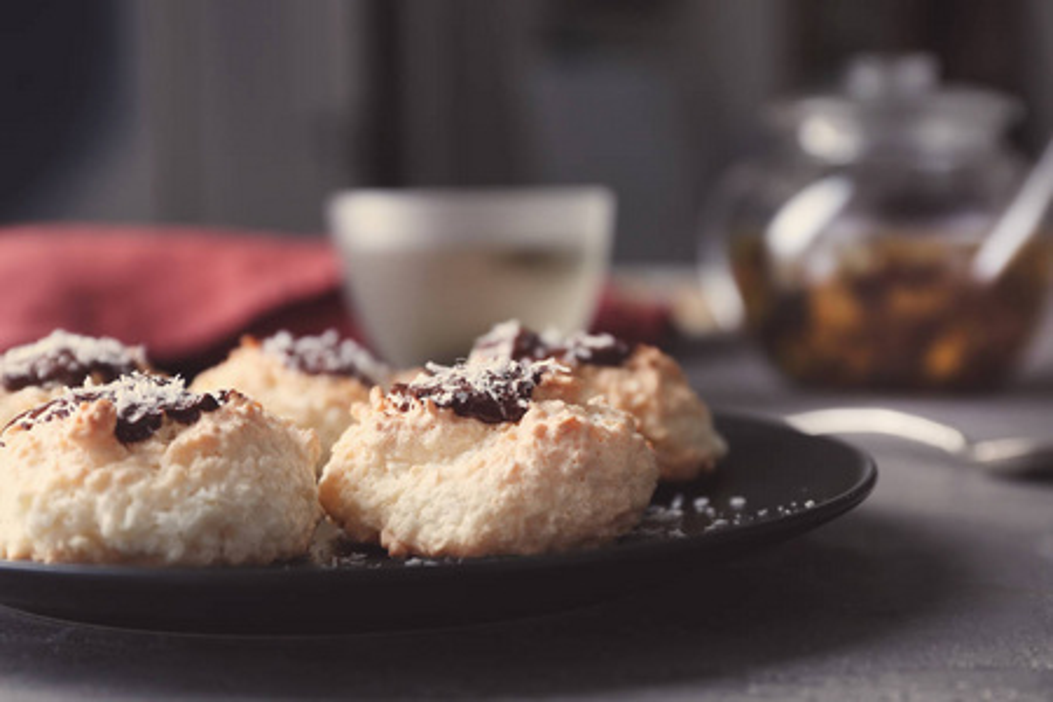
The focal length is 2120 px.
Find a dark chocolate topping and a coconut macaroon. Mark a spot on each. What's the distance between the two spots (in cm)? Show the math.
Dark chocolate topping: at (476, 389), depth ≈ 38.9 cm
Coconut macaroon: at (487, 466), depth ≈ 37.4 cm
Gap in the image plane ≈ 1.4 cm
Depth gap = 38.9 − 37.4 = 1.5 cm
Straight-line distance = √(gap in the image plane² + depth gap²) = √(1.4² + 1.5²) = 2.1 cm
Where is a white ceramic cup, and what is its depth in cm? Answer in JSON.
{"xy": [469, 263], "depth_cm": 61.6}
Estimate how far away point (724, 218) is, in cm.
68.6
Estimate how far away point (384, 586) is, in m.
0.338
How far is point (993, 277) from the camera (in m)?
0.624
